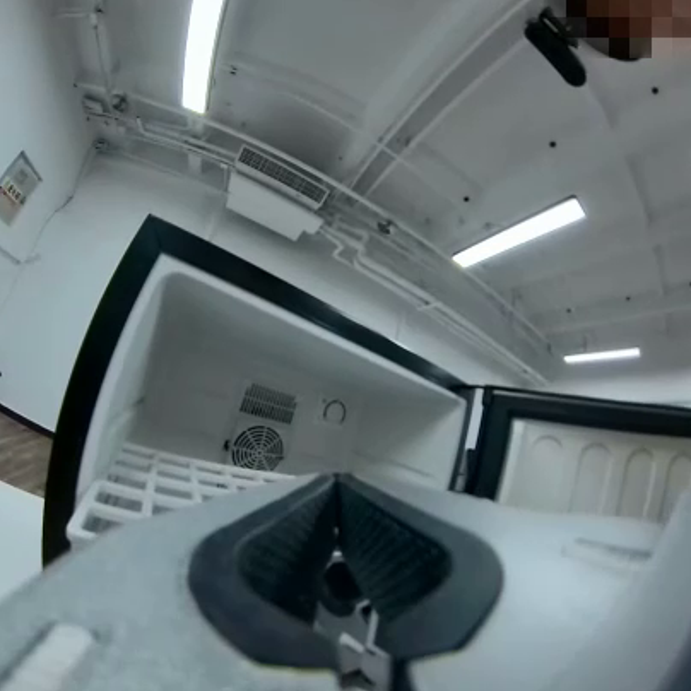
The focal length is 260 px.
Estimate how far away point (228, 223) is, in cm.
257.6
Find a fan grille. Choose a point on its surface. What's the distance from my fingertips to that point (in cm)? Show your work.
Where the fingertips would meet: at (338, 468), depth ≈ 11.0 cm
Fan grille: at (255, 448), depth ≈ 36.7 cm
Forward = object depth - fingertip depth = 36.7 - 11.0 = 25.7 cm
Right of the fingertips ≈ -10.6 cm
Down from the fingertips ≈ 9.5 cm
Distance = √(forward² + right² + down²) = √(25.7² + (-10.6)² + 9.5²) = 29.4 cm
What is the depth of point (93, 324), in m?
0.13
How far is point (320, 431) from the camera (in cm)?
43.1
